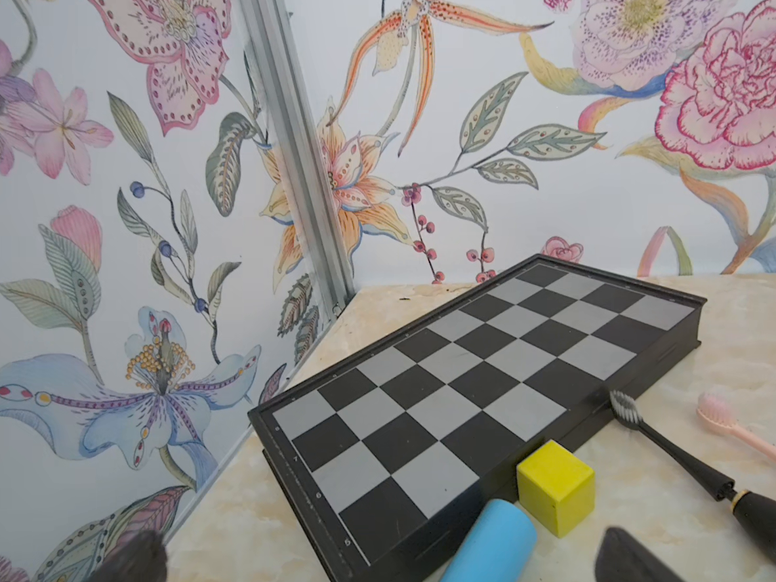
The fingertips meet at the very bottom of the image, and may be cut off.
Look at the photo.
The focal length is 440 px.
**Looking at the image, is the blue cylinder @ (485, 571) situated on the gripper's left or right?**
Right

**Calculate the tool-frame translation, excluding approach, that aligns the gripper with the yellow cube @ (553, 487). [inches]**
Right by 3.5in, down by 3.7in

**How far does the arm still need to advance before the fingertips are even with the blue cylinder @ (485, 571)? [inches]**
2.7in

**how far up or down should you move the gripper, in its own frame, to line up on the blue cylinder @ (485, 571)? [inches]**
Down by 4.2in

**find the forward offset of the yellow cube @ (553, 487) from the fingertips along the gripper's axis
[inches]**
4.0in

